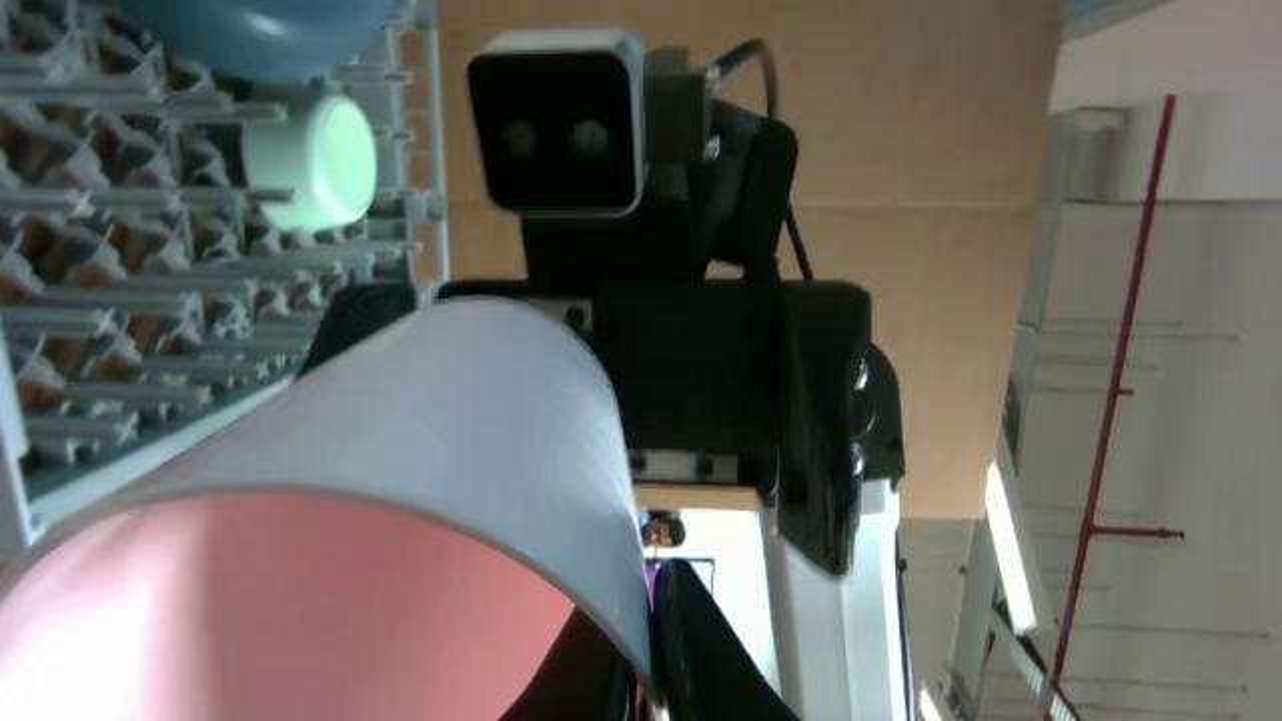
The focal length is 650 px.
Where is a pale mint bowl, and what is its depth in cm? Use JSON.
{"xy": [329, 163], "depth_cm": 47.0}
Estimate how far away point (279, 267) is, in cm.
52.8
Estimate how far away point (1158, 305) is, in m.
2.720
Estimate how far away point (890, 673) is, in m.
0.284
